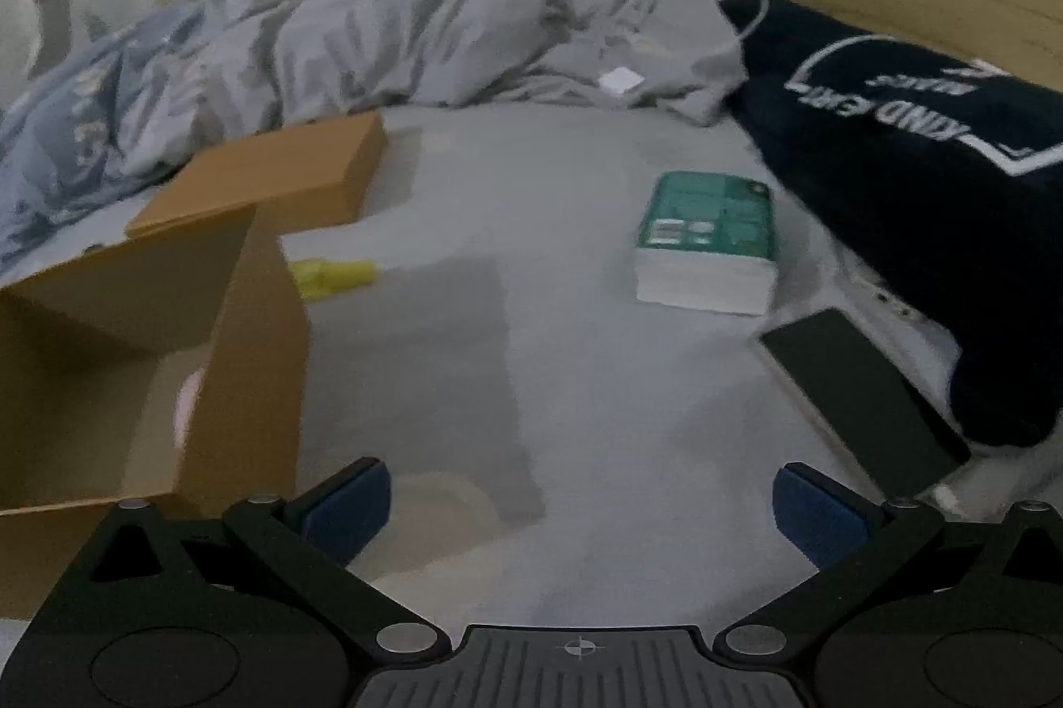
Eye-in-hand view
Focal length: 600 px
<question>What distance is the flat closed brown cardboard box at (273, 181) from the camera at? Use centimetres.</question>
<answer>57.4 cm</answer>
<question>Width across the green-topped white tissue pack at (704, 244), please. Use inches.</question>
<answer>3.9 in</answer>
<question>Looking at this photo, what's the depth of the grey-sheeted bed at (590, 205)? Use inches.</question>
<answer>22.2 in</answer>
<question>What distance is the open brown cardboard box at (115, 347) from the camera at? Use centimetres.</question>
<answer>38.7 cm</answer>
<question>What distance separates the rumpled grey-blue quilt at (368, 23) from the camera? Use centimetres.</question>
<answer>83.8 cm</answer>
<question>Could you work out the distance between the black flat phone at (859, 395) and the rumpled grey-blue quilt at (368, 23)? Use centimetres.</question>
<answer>89.9 cm</answer>
